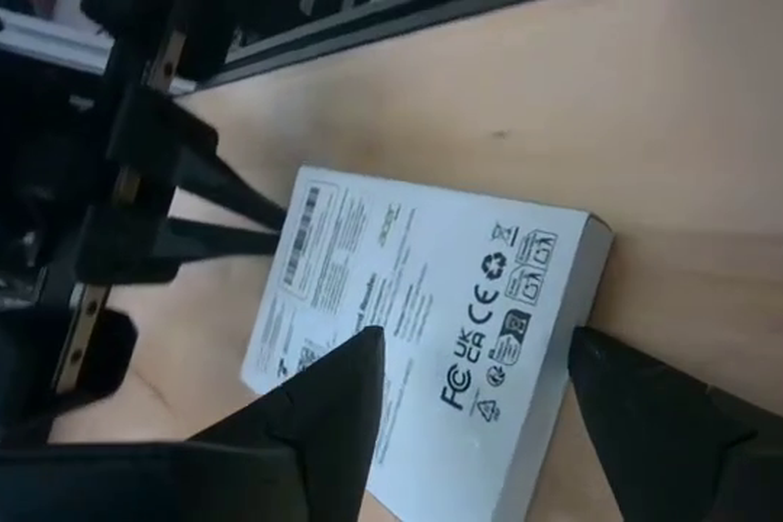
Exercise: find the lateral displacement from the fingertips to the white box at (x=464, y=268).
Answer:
Centering the tool tip on the white box calls for a sideways translation of 3mm left.
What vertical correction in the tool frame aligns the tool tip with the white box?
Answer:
The up/down offset of the white box from the tool axis, in the gripper's own frame, is 15mm up.
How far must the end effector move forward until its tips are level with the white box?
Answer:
Along the gripper's pointing direction, the white box lies ahead of the fingertips by 13mm.
